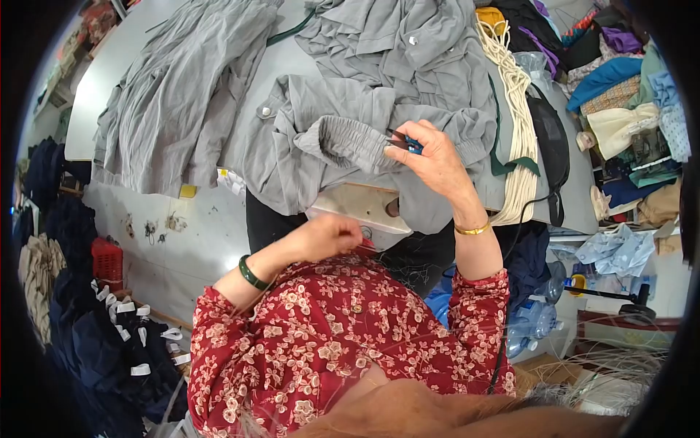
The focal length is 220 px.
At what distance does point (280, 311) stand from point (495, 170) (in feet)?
1.585

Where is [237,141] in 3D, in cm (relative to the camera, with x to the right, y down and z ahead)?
(-20.6, -12.5, 33.7)

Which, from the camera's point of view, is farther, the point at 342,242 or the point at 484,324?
the point at 342,242

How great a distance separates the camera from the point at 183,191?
38.52 inches

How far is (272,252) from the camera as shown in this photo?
0.302 m

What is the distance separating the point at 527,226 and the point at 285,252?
1016 mm

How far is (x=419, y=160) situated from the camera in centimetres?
25.7

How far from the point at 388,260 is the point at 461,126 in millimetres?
337

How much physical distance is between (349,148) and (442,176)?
0.434ft

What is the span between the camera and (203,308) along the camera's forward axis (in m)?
0.258

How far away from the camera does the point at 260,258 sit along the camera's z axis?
0.978ft

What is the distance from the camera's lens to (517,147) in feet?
1.425

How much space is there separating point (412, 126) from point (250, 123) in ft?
0.862

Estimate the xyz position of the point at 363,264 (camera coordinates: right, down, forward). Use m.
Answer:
(0.017, 0.111, 0.476)

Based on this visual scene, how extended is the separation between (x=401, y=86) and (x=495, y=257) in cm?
33.8

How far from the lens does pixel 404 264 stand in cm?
52.5

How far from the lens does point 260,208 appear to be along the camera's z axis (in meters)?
0.449

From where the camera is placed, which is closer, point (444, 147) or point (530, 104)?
point (444, 147)

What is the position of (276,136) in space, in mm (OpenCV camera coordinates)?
(-121, -116, 313)

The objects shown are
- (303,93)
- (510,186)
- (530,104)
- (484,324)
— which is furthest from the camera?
(530,104)

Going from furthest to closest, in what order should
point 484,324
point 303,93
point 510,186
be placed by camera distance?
1. point 510,186
2. point 303,93
3. point 484,324

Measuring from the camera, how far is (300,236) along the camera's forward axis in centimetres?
30.8
